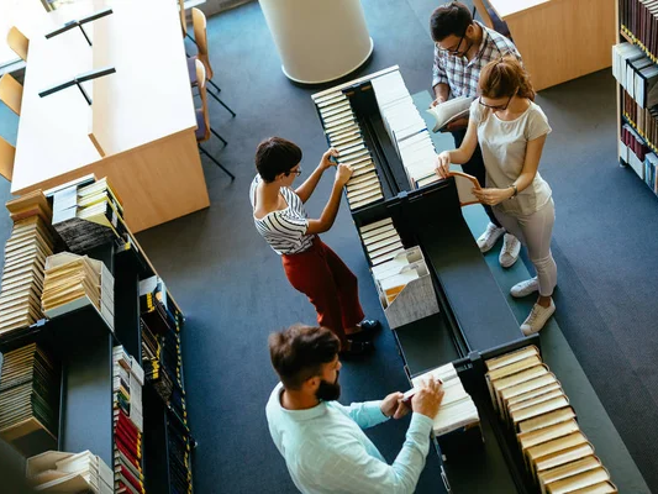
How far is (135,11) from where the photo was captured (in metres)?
7.36

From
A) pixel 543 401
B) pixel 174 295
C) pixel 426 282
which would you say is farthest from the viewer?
pixel 174 295

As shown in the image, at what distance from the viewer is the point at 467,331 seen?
3.24m

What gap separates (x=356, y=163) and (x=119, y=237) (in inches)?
62.8

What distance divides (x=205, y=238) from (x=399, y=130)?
2530 mm

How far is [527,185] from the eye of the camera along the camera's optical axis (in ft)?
12.0

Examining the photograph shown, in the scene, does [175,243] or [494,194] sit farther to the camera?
[175,243]

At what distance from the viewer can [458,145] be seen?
4787mm

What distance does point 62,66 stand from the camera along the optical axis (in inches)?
277

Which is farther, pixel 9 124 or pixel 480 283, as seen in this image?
pixel 9 124

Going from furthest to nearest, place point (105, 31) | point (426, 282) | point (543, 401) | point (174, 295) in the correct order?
point (105, 31), point (174, 295), point (426, 282), point (543, 401)

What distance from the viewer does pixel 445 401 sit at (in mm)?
2778

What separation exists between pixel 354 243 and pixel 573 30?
2.59 m

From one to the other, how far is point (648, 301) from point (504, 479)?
7.18ft

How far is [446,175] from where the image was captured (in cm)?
361

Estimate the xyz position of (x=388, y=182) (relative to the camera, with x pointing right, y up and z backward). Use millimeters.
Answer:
(344, 376, -4146)

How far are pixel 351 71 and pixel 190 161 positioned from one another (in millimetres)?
2090

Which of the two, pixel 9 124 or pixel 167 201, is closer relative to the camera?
pixel 167 201

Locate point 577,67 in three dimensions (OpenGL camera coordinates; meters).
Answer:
(2.15, 1.56, -6.16)

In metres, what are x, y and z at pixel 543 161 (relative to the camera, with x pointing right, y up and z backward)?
(1.68, 0.67, -5.55)

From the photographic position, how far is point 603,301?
450 cm

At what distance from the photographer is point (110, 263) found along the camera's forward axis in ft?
14.2

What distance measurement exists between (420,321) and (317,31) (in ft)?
13.6
